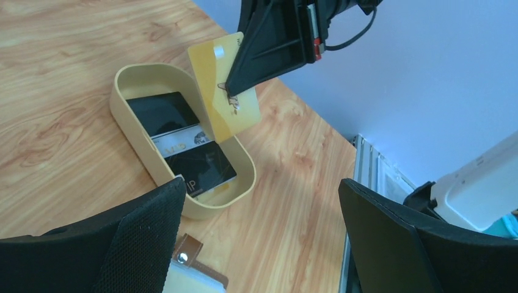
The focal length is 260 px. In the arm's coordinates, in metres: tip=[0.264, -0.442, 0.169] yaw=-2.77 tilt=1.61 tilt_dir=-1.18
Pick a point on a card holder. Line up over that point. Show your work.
Card holder: pixel (191, 277)
Where the gripper would land: (172, 261)
Offset right in the picture: about 0.014 m
Offset up in the picture: about -0.016 m
Picture right, in the arm's axes = (cos(yaw), sin(yaw)) = (cos(-2.77), sin(-2.77)) = (-0.932, -0.363)
Picture up, in the arm's axes = (-sin(yaw), cos(yaw)) = (0.363, -0.932)
Move = offset right * picture right + offset up * picture up = 0.014 * (-0.932, -0.363) + (-0.016) * (0.363, -0.932) = (-0.019, 0.010) m
Goal = tip + move = (0.264, -0.442) + (-0.019, 0.010) = (0.245, -0.432) m
Length of the move = sqrt((-0.019)^2 + 0.010^2) = 0.021 m
Lined up already (within 0.02 m)? 0.021 >= 0.02, so no
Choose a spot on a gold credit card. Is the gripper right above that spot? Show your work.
Gold credit card: pixel (233, 111)
Where the gripper would land: (172, 261)
Offset right in the picture: about -0.007 m (measured in the arm's xy plane; from this camera angle, the point appears right of the landing spot)
Offset up in the picture: about 0.100 m
Picture right, in the arm's axes = (cos(yaw), sin(yaw)) = (cos(-2.77), sin(-2.77)) = (-0.932, -0.363)
Picture up, in the arm's axes = (-sin(yaw), cos(yaw)) = (0.363, -0.932)
Move = offset right * picture right + offset up * picture up = -0.007 * (-0.932, -0.363) + 0.100 * (0.363, -0.932) = (0.043, -0.091) m
Goal = tip + move = (0.264, -0.442) + (0.043, -0.091) = (0.307, -0.533) m
Length of the move = sqrt(0.043^2 + (-0.091)^2) = 0.101 m
Lined up (within 0.02 m)? 0.101 >= 0.02, so no
